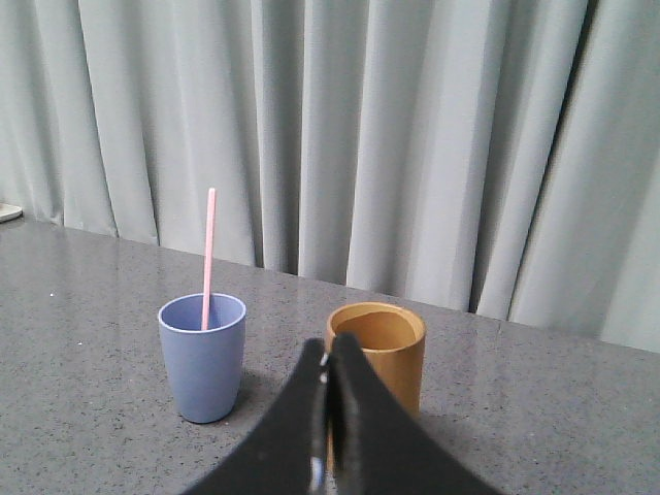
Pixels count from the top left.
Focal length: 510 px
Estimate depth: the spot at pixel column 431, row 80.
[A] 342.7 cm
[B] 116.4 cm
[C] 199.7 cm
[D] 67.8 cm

[D] 67.8 cm

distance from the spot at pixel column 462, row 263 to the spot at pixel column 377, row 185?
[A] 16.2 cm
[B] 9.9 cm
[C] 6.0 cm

[A] 16.2 cm

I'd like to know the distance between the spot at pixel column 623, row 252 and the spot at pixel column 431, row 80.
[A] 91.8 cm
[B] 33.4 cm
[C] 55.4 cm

[B] 33.4 cm

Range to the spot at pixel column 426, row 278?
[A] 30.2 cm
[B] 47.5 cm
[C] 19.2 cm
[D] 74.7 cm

[D] 74.7 cm

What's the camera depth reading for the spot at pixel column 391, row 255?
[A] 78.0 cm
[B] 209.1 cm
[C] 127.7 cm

[A] 78.0 cm

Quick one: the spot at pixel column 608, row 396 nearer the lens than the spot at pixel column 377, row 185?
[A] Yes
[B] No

[A] Yes

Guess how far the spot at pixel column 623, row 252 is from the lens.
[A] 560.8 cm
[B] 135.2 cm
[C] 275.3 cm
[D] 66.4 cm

[D] 66.4 cm

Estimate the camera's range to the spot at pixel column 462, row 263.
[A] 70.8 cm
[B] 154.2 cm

[A] 70.8 cm

